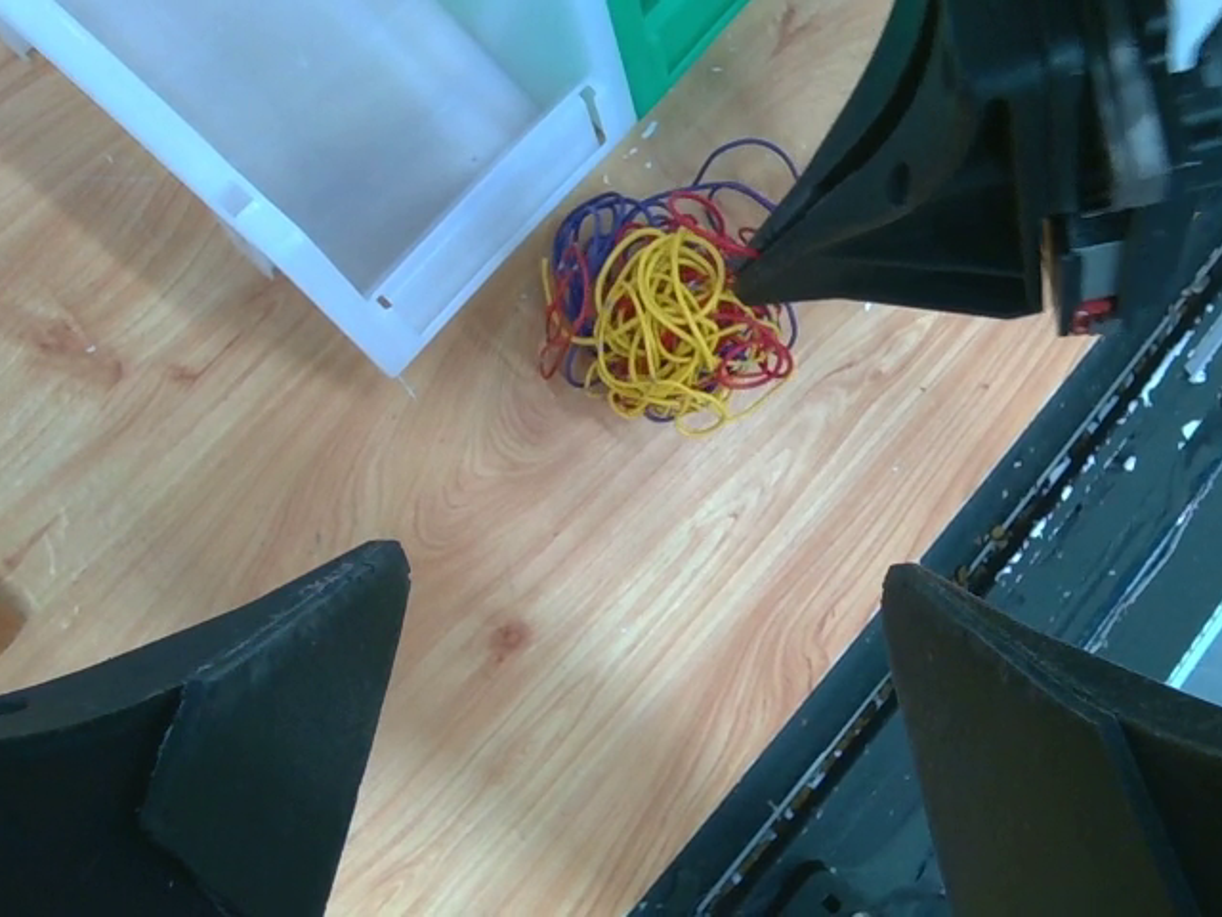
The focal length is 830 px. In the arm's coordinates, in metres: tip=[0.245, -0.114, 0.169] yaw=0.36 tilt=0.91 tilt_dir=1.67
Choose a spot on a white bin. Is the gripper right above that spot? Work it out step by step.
White bin: at (379, 128)
Spot straight below the gripper: (508, 512)
Gap right in the picture ≈ -0.048 m
Gap up in the picture ≈ 0.130 m
Picture right, in the arm's axes = (cos(yaw), sin(yaw)) = (cos(0.36), sin(0.36)) = (0.936, 0.352)
Picture up, in the arm's axes = (-sin(yaw), cos(yaw)) = (-0.352, 0.936)
Move = gap right × picture right + gap up × picture up = -0.048 × (0.936, 0.352) + 0.130 × (-0.352, 0.936) = (-0.091, 0.105) m
Goal = tip + move = (0.245, -0.114) + (-0.091, 0.105) = (0.154, -0.009) m
Length of the move = √((-0.091)² + 0.105²) = 0.139 m
Lined up (within 0.02 m)? 0.139 ≥ 0.02, so no
